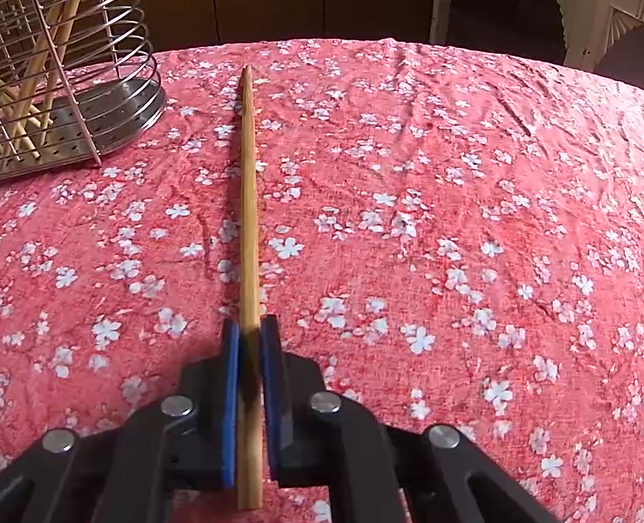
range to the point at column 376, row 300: 0.14 metres.
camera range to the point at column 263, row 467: 0.10 metres.
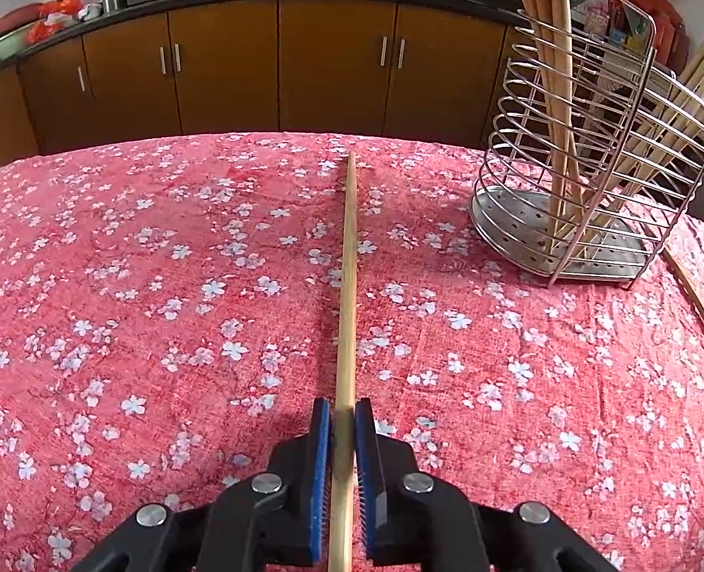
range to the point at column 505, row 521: 0.06 metres.
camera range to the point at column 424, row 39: 1.02 metres.
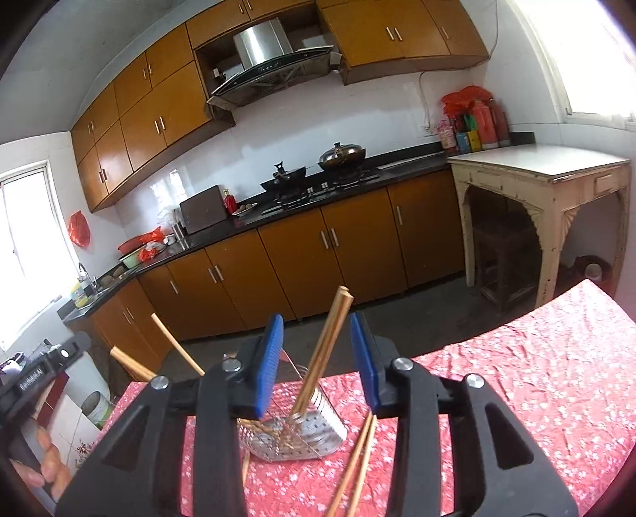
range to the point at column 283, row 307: 1.55 metres.
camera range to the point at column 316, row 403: 0.24 metres.
